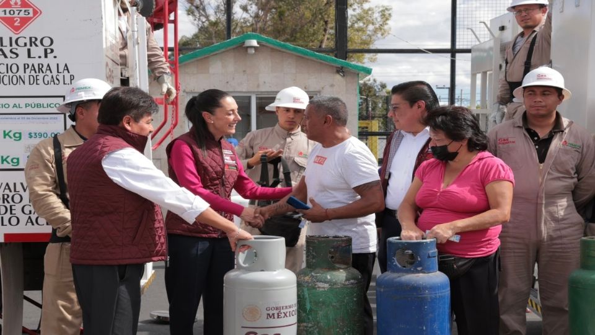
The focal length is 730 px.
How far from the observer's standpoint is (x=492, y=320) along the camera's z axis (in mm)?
4414

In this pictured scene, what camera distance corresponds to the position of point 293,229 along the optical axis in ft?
17.8

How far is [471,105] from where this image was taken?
941cm

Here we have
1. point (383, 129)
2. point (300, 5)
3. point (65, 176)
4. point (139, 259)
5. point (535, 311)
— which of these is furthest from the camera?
point (300, 5)

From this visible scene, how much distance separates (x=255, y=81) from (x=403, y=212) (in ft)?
34.1

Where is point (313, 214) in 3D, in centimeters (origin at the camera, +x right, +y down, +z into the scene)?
(10, 31, 480)

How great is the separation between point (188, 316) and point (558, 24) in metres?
3.67

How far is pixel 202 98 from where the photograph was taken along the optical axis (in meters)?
4.93

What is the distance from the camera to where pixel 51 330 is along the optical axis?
477cm

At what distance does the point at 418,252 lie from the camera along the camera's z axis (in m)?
4.19

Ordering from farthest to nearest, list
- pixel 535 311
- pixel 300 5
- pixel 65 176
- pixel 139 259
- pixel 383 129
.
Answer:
1. pixel 300 5
2. pixel 383 129
3. pixel 535 311
4. pixel 65 176
5. pixel 139 259

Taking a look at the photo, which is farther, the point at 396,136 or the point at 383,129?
the point at 383,129

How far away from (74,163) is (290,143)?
250 cm

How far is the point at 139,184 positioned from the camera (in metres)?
3.92

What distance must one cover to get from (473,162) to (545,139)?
871 millimetres

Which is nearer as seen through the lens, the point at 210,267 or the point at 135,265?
the point at 135,265

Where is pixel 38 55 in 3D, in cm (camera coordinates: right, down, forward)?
(-175, -75, 491)

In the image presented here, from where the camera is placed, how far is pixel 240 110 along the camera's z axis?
49.5 feet

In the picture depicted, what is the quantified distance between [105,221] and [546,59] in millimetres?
4176

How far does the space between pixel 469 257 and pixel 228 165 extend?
171 centimetres

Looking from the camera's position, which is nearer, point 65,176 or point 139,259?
point 139,259

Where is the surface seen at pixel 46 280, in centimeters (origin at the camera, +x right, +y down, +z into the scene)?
(-163, 73, 475)

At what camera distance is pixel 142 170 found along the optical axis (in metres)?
3.94
